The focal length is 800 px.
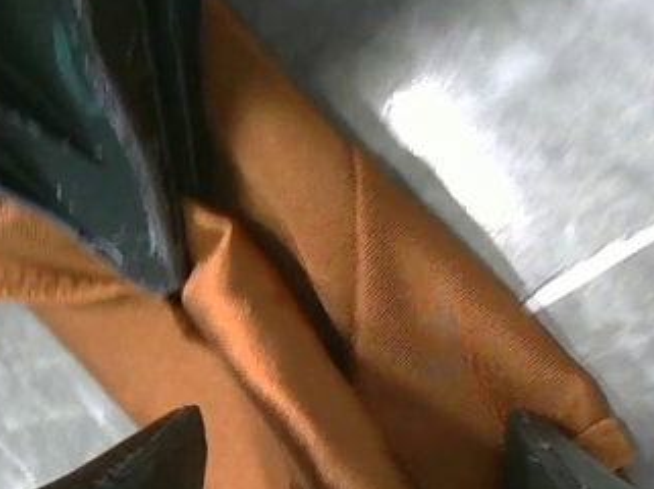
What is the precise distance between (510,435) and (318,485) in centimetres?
3.4

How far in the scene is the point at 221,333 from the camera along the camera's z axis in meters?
0.150

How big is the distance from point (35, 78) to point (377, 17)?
62mm

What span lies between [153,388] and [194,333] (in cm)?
2.1

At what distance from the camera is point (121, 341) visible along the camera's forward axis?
19.0cm

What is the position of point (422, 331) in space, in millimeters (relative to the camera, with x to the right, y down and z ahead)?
(18, 16, 148)

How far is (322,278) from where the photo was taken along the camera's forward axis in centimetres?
15.1

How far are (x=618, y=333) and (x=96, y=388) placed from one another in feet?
0.452

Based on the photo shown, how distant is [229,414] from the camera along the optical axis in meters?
0.176

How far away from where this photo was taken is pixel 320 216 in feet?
0.497

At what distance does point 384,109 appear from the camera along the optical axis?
0.158 m

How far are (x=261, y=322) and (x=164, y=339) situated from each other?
1.76 inches

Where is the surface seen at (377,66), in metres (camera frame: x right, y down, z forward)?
(0.010, -0.034, 0.158)

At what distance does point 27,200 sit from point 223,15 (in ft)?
0.171

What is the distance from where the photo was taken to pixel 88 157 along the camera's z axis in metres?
0.149

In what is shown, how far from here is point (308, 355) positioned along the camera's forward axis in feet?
0.480

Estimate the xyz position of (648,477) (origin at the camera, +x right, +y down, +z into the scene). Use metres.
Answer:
(0.059, 0.043, 0.140)

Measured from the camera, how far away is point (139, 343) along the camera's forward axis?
0.188 m

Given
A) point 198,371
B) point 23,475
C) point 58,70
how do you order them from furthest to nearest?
point 23,475, point 198,371, point 58,70

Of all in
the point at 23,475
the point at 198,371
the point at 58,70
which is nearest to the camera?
the point at 58,70

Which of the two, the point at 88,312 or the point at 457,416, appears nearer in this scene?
the point at 457,416

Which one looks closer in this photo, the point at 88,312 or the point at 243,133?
the point at 243,133

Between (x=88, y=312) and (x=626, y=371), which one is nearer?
(x=626, y=371)
